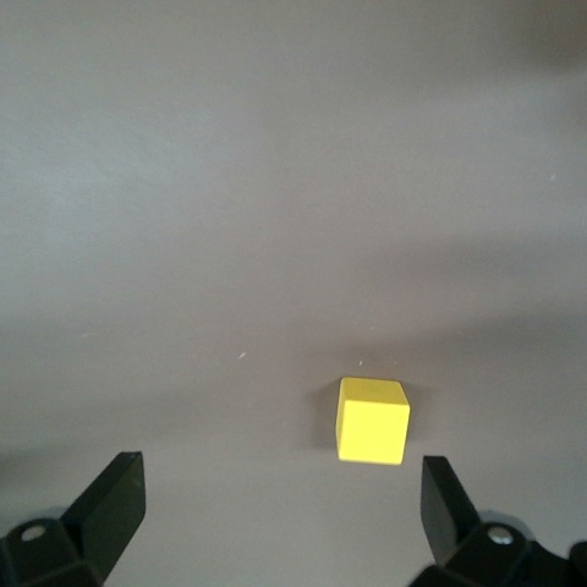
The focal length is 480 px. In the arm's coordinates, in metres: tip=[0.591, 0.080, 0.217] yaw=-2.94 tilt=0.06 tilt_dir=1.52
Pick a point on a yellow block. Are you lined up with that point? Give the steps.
Yellow block: pixel (372, 420)
Where the gripper would land: (306, 321)
Offset right in the picture: about 0.050 m
Offset up in the picture: about -0.067 m
Picture right, in the arm's axes = (cos(yaw), sin(yaw)) = (cos(-2.94), sin(-2.94)) = (-0.980, -0.200)
Picture up, in the arm's axes = (-sin(yaw), cos(yaw)) = (0.200, -0.980)
Move = offset right * picture right + offset up * picture up = 0.050 * (-0.980, -0.200) + (-0.067) * (0.200, -0.980) = (-0.062, 0.056) m
Goal = tip + move = (0.591, 0.080) + (-0.062, 0.056) = (0.529, 0.136) m
Length of the move = sqrt((-0.062)^2 + 0.056^2) = 0.084 m
Lined up (within 0.02 m)? 0.084 >= 0.02, so no
